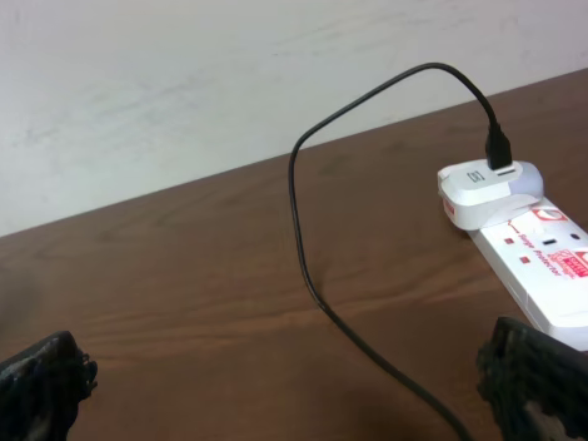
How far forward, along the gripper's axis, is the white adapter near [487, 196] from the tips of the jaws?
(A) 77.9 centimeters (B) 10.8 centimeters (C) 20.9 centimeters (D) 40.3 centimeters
C
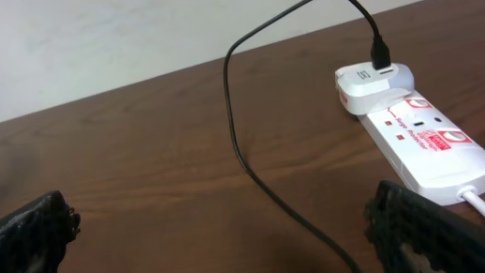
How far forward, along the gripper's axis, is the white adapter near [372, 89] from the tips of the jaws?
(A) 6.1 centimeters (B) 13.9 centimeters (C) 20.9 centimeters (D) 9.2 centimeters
C
